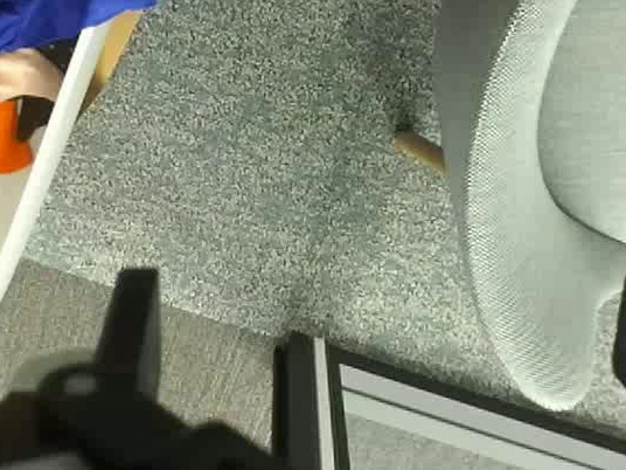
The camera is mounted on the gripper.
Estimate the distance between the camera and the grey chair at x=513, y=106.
0.54 m
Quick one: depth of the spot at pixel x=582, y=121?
0.87 m
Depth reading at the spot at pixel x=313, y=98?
1.39 m
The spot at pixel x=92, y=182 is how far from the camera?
1.44 m
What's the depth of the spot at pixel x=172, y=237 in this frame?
1.49 m
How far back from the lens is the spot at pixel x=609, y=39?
0.84 m
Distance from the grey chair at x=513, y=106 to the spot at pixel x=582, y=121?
0.36 m
